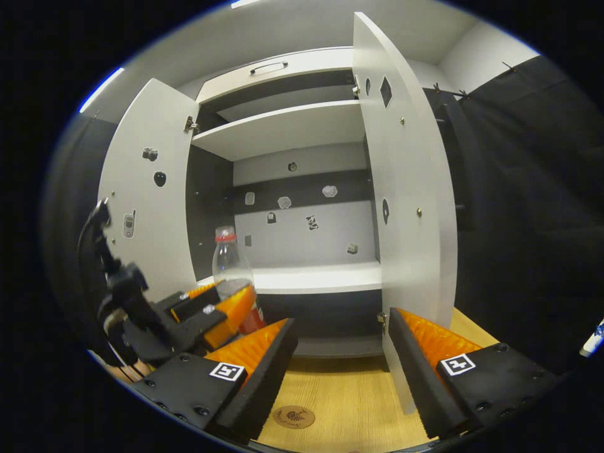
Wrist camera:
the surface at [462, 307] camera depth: 0.768 m
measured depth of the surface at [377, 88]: 0.217 m
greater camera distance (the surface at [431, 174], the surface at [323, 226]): the surface at [323, 226]
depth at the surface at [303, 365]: 0.555 m
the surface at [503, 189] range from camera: 0.621 m
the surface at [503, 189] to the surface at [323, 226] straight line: 0.961 m
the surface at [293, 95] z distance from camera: 0.540 m
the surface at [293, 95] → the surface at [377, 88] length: 0.437 m
